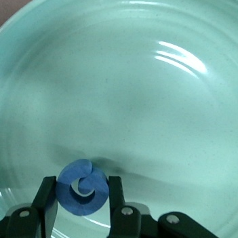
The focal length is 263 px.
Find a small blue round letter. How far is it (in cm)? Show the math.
Location: (82, 188)
Edges: (62, 169), (100, 207)
Size in pixels = √((100 − 62)² + (207 − 169)²) = 54 px
True size ≈ 3.1 cm
Depth = focal length × true size / size in pixels = 263 × 3.1 / 54 = 15.1 cm
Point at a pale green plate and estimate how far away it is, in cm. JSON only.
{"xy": [138, 114], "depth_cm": 15.5}
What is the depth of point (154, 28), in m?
0.14
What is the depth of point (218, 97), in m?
0.15
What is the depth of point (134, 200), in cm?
16.6
